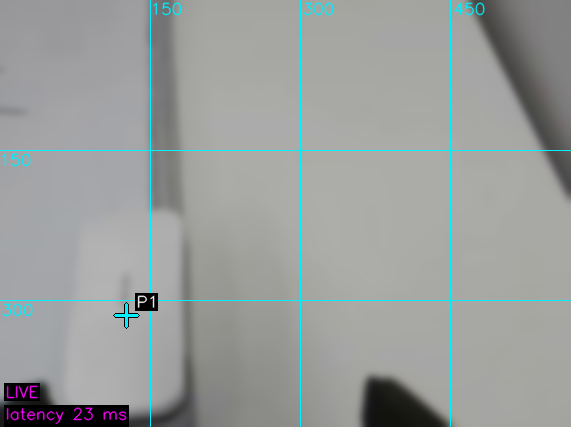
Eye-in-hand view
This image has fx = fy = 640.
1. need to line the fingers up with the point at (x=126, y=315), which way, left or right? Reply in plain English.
left
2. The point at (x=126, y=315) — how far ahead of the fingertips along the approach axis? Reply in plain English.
196 mm forward.
